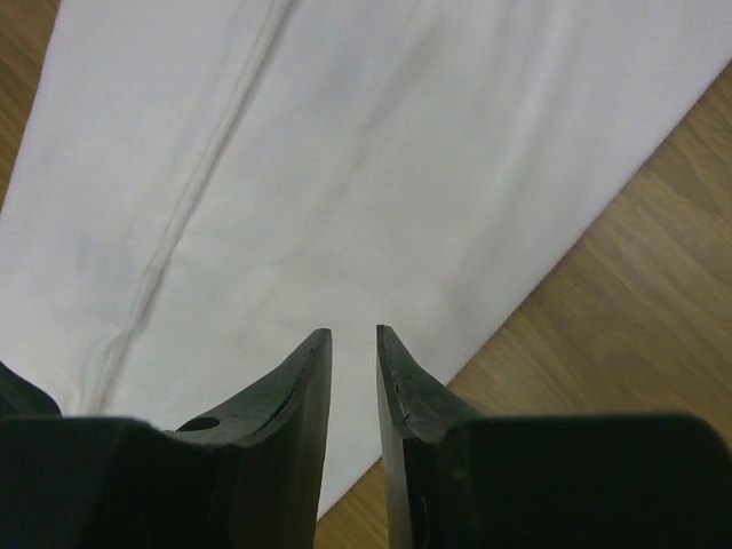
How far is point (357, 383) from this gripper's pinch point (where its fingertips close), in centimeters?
10.2

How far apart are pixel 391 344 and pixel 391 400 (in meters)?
0.036

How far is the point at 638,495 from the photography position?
0.030 metres

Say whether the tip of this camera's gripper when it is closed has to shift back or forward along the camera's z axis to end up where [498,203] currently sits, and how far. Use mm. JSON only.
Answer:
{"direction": "forward", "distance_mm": 47}

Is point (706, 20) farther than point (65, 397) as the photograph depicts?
No

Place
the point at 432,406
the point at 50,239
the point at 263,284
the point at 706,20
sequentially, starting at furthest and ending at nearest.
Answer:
the point at 50,239 → the point at 263,284 → the point at 706,20 → the point at 432,406

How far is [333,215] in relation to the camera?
221 mm

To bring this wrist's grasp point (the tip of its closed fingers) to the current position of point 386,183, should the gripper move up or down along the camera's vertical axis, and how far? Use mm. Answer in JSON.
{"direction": "up", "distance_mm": 63}

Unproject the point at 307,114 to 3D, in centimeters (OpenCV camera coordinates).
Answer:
(-2.8, -7.6, 20.9)

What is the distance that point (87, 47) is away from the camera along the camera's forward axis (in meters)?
0.234

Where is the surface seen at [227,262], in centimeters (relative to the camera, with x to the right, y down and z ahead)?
(-7.7, -0.8, 24.6)

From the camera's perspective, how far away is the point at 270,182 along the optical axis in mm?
225

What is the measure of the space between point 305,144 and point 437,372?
0.129 m

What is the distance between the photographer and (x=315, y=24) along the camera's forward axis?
19.5 cm

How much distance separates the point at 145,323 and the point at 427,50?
0.219 m

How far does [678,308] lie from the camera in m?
0.189

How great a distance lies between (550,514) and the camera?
0.030 meters

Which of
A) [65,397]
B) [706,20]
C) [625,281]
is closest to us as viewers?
[706,20]

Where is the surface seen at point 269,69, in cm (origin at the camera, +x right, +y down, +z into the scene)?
(-4.6, -9.6, 20.8)

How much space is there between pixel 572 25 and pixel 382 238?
114 mm

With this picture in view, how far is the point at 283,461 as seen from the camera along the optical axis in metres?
0.063

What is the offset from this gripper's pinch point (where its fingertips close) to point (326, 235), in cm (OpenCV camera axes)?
(-1.5, -4.0, 7.5)

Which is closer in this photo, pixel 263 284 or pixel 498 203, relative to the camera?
pixel 498 203

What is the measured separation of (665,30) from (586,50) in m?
0.026

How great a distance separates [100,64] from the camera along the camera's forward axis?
0.235m

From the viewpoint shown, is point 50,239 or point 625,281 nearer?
point 625,281

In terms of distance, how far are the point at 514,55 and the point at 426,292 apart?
0.107m
